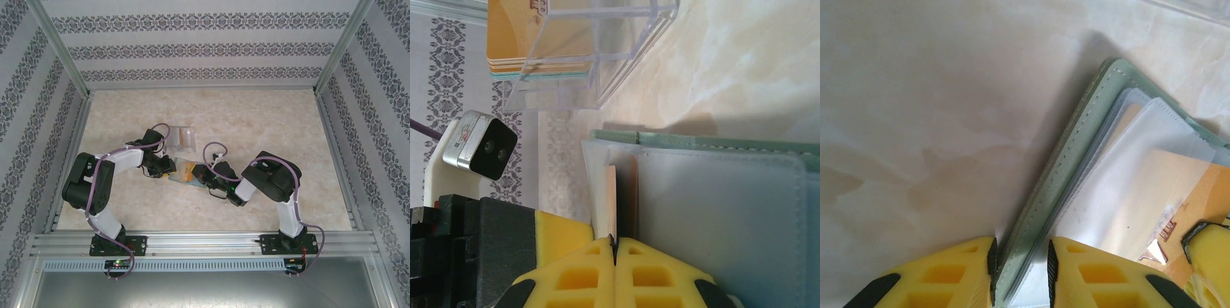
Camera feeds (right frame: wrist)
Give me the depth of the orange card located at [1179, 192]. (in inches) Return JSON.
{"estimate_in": 4.3}

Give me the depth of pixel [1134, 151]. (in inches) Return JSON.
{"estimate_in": 3.5}

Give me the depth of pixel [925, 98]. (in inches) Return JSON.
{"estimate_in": 2.5}

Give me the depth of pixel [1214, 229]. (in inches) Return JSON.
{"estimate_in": 4.3}

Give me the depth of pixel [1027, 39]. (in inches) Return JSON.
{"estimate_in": 2.7}

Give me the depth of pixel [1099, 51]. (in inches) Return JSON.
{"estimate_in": 3.2}

